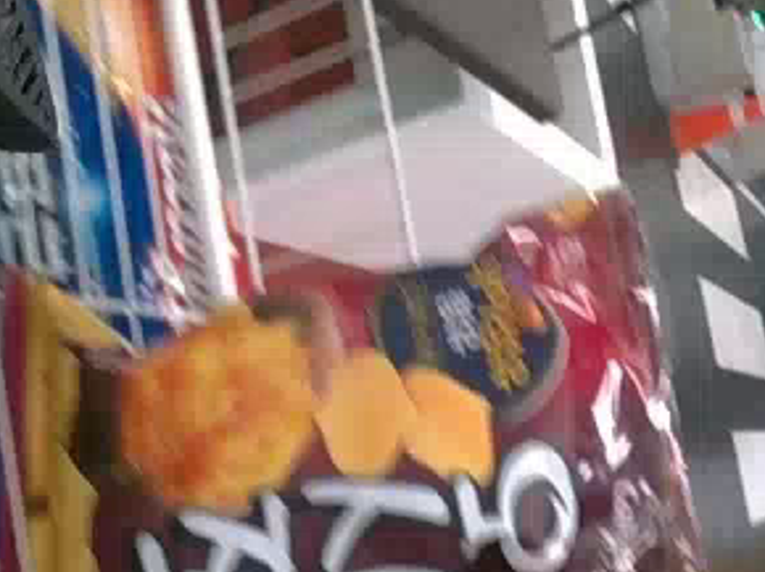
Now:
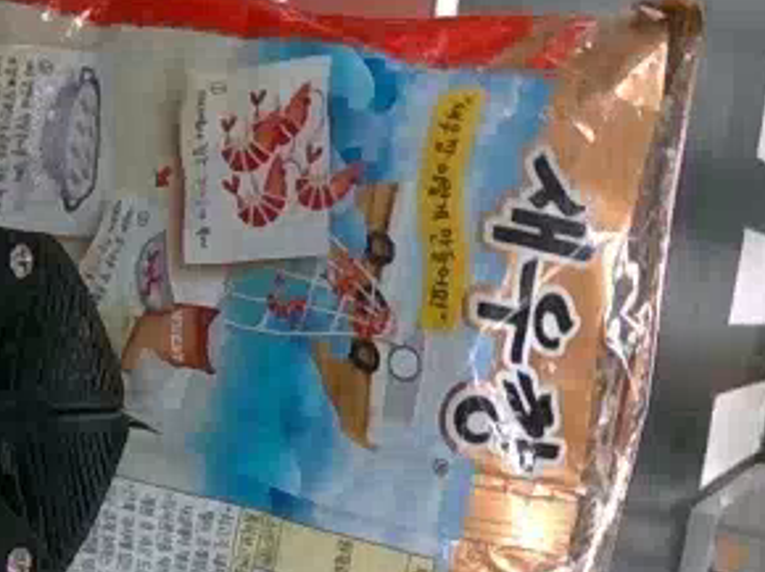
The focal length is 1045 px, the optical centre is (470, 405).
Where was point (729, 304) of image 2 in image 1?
[744, 504]
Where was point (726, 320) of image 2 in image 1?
[747, 520]
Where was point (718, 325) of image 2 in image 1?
[742, 528]
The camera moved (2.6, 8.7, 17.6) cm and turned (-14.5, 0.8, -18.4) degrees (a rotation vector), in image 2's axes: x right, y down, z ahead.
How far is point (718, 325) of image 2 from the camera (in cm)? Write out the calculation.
In image 1: (742, 528)
Lens distortion: small
With the camera's turn undone = (742, 528) rotated by (14.5, -0.8, 18.4) degrees = (715, 344)
Parallax in y = 344 - 325 = 19 px
Pixels from centre = 344 - 405 = -61 px
Depth = (focal length * move down - pixels from centre * move ahead) / parallax = (1045 * 8.7 - (-61) * 17.6) / 19 = (9091.5 - (-1073.6)) / 19 = 10165.1 / 19 = 535.0 cm
